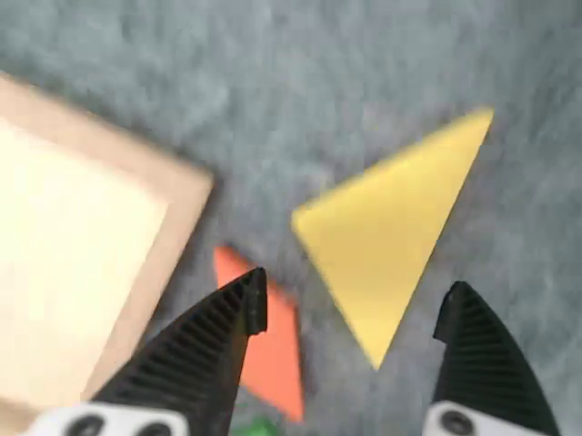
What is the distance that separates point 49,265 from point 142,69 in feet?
0.243

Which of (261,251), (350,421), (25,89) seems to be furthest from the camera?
(350,421)

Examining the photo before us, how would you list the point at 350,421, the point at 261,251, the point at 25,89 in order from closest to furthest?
the point at 25,89, the point at 261,251, the point at 350,421

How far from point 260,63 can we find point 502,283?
117mm

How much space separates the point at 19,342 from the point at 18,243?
39 mm

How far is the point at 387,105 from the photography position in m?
0.132

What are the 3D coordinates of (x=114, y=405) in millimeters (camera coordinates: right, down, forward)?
(-34, 34, 76)

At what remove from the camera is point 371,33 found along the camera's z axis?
0.409ft

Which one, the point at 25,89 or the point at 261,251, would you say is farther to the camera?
the point at 261,251

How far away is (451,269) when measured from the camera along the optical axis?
151 millimetres

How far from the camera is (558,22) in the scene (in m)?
0.126

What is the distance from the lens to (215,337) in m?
0.096

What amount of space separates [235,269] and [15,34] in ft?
0.319

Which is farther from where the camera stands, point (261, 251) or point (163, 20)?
point (261, 251)

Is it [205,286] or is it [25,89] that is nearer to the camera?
[25,89]

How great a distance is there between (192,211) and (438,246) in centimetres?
8.7

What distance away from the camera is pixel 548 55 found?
12.9 cm

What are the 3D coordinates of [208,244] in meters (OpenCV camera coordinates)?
(-0.032, 0.009, 0.144)

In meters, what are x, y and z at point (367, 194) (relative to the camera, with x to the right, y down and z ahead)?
(0.022, -0.008, 0.135)

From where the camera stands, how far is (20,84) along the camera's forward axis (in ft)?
0.382

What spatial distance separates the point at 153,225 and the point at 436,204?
0.094m

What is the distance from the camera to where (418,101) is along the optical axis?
13.2 cm

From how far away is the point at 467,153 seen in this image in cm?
13.2
